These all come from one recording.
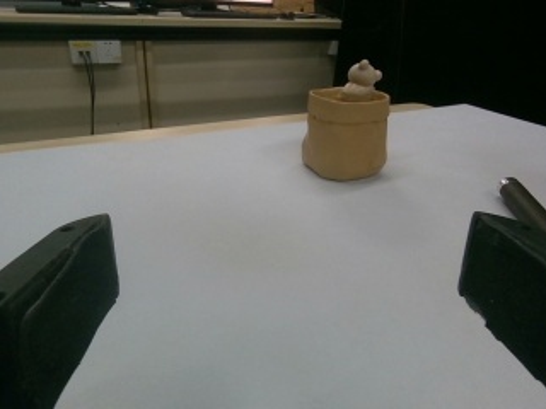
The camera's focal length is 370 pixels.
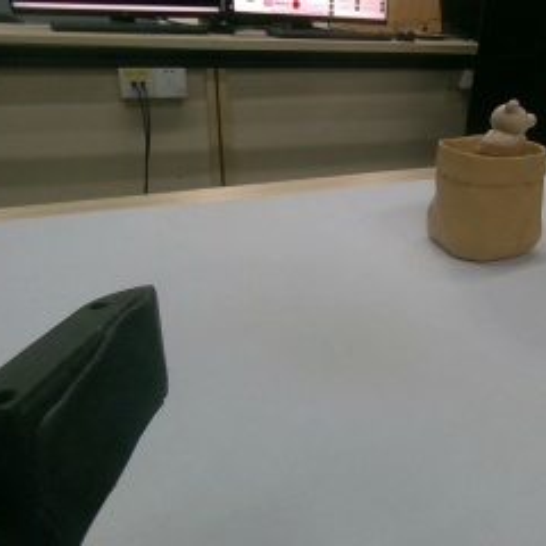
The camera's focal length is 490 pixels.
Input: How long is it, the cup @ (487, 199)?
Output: 11.2 cm
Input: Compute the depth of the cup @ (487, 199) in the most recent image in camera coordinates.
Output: 33.0 cm
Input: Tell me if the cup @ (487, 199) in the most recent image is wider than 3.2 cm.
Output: Yes
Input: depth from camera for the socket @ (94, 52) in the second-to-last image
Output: 131.4 cm
